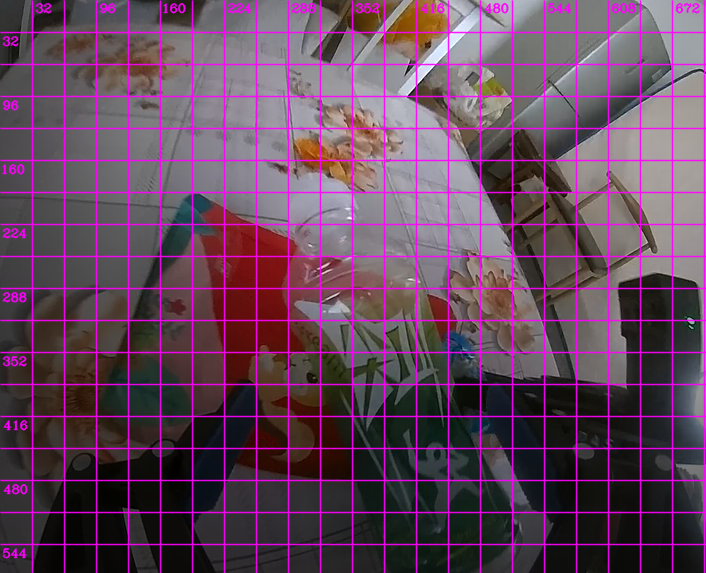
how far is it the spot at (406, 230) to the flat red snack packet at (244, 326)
roughly 0.171 m
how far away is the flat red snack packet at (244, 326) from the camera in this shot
roughly 0.156 m
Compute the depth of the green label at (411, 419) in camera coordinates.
roughly 0.115 m
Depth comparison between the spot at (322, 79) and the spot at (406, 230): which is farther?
the spot at (322, 79)
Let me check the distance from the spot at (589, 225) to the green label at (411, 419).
roughly 1.734 m
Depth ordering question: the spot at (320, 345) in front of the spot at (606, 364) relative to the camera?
yes
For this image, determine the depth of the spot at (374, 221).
roughly 0.257 m
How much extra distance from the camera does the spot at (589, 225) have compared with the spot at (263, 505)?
roughly 1.193 m
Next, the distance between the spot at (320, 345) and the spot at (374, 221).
roughly 0.151 m
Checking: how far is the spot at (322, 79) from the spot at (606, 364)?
roughly 1.614 m
